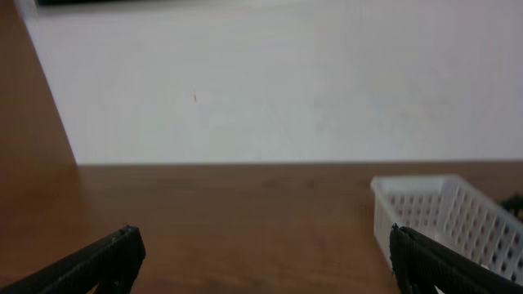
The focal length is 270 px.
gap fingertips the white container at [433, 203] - 39.9 cm
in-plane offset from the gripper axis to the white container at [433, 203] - right by 25.6 cm, down by 17.8 cm
